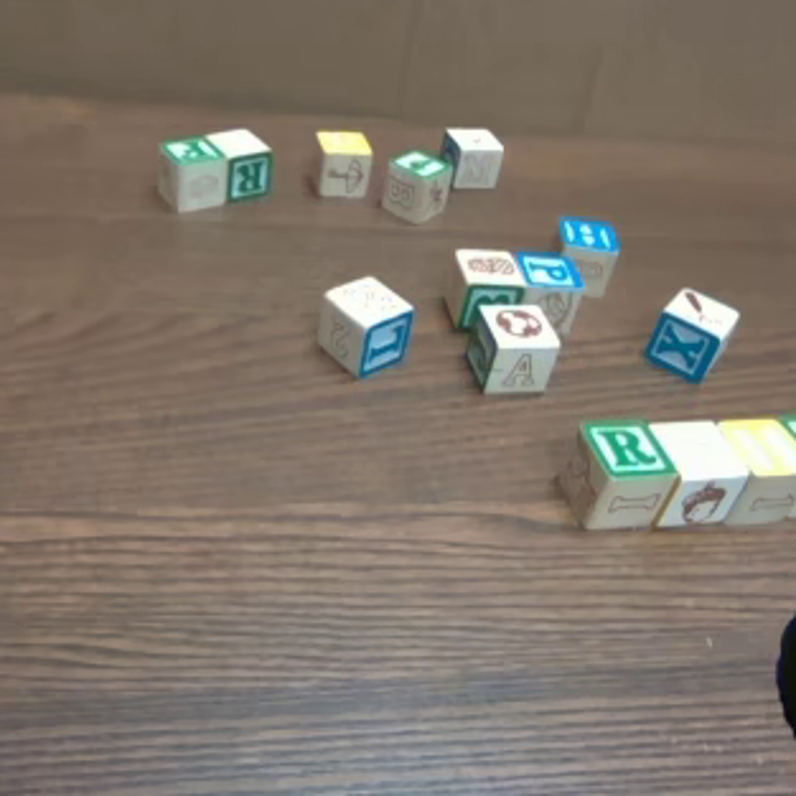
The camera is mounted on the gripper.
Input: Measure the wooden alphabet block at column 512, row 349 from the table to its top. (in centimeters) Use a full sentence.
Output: The wooden alphabet block at column 512, row 349 rises 3.0 cm from the table.
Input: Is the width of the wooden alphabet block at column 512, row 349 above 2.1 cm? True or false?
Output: true
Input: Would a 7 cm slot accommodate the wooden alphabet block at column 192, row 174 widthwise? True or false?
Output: true
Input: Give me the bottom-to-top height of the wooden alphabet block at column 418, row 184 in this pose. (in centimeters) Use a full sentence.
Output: The wooden alphabet block at column 418, row 184 rises 3.1 cm from the table.
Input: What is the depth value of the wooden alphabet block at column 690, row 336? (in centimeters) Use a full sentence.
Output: From the lens, the wooden alphabet block at column 690, row 336 is about 39.8 cm away.
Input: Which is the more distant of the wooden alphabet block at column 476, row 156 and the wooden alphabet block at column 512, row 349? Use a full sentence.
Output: Of the wooden alphabet block at column 476, row 156 and the wooden alphabet block at column 512, row 349, the more distant from the viewpoint is the wooden alphabet block at column 476, row 156.
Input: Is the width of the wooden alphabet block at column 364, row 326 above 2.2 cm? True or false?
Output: true
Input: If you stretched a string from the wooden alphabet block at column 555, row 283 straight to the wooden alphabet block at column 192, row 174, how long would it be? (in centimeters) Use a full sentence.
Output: The distance separating the wooden alphabet block at column 555, row 283 and the wooden alphabet block at column 192, row 174 is roughly 20.7 cm.
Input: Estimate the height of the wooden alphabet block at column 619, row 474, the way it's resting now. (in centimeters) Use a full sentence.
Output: In this pose, the height of the wooden alphabet block at column 619, row 474 is 3.1 cm.
